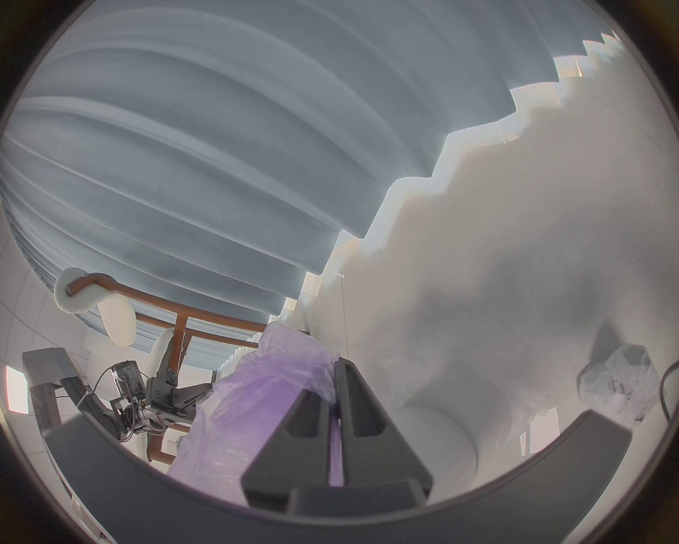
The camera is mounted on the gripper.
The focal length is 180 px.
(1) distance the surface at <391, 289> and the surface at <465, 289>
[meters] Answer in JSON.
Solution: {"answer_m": 0.140}
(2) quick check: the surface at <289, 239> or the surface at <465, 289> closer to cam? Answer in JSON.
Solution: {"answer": "surface at <465, 289>"}
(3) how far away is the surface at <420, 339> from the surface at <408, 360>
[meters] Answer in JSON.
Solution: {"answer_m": 0.039}
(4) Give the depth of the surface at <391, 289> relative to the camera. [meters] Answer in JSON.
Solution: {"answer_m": 0.343}
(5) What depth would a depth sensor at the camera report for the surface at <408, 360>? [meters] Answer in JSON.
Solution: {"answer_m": 0.264}
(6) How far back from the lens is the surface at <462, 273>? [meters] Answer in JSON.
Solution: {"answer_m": 0.240}
